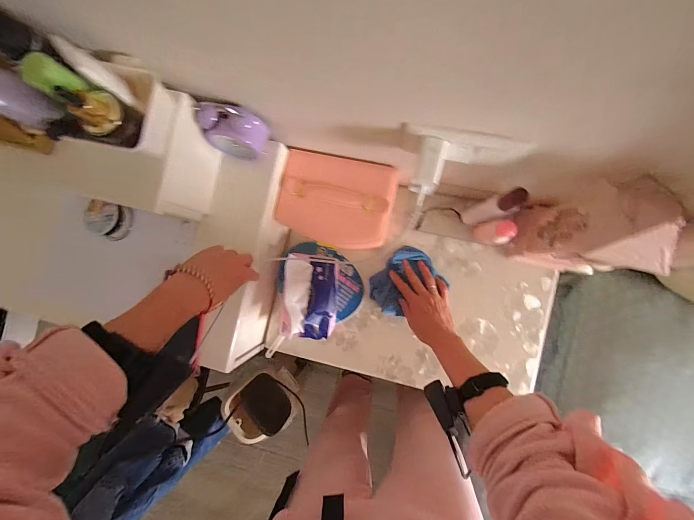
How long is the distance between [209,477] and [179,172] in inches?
53.06

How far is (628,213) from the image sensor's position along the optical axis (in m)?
0.354

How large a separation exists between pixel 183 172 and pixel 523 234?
0.581 metres

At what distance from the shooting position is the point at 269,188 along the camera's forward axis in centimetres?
51.0

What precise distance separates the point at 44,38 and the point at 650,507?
2.338ft

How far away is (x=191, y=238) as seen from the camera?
0.515 meters

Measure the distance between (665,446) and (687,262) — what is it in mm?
359

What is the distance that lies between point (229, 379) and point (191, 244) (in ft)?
2.300

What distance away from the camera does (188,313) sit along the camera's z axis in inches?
14.05

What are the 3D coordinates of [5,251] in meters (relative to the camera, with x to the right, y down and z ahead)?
(-0.782, -0.020, 0.685)

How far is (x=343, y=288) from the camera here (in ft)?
2.037

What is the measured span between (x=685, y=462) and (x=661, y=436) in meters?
0.069

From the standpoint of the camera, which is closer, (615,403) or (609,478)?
(609,478)

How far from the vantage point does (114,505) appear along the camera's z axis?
1.849 feet

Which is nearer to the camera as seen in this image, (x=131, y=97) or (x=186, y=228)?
(x=131, y=97)

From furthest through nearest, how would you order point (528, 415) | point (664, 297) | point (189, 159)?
point (664, 297), point (189, 159), point (528, 415)

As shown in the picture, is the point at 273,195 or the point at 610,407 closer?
the point at 273,195

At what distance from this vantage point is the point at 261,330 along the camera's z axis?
63.0cm

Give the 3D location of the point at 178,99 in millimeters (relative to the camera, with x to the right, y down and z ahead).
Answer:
(-223, -212, 395)

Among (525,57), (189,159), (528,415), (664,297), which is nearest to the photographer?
(528,415)

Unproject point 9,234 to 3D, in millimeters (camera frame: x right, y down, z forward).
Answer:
(-766, -57, 681)

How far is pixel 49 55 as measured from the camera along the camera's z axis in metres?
0.305

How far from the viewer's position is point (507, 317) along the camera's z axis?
59.4 centimetres
